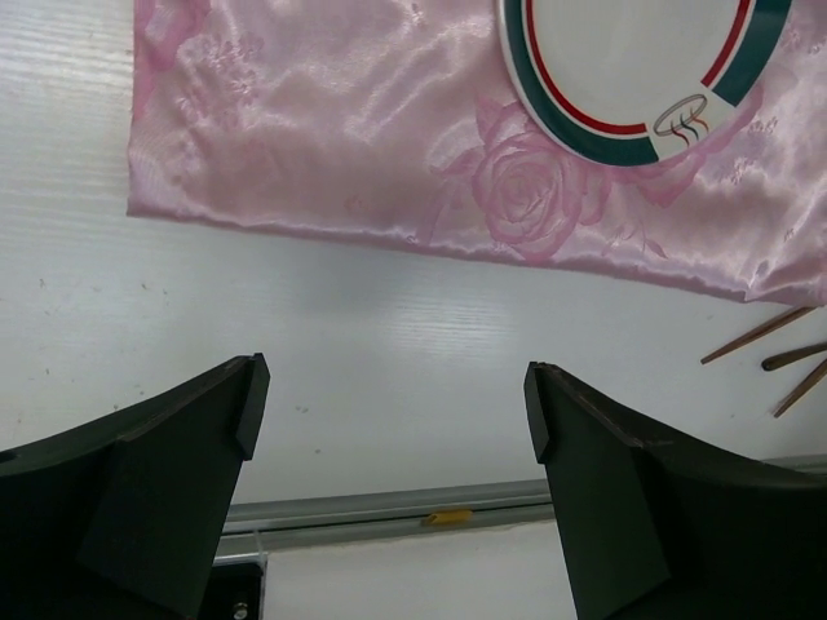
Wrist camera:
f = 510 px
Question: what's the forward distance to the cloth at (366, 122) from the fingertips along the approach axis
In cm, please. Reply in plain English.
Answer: The fingertips would draw level with the cloth at (366, 122) after a forward move of 18.4 cm.

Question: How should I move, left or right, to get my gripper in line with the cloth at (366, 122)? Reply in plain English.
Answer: For alignment with the cloth at (366, 122), the direction of travel is left.

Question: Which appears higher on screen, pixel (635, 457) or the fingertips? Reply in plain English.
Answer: In the image, the fingertips appear higher than pixel (635, 457).

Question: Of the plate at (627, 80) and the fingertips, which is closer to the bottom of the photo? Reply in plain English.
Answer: The fingertips are closer to the bottom edge than the plate at (627, 80).

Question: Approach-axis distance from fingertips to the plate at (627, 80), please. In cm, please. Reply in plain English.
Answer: The forward distance from the fingertips along the approach axis to the plate at (627, 80) is 23.8 cm.

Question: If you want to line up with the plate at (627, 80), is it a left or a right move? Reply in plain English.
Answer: In this image, the plate at (627, 80) sits on the gripper's right.

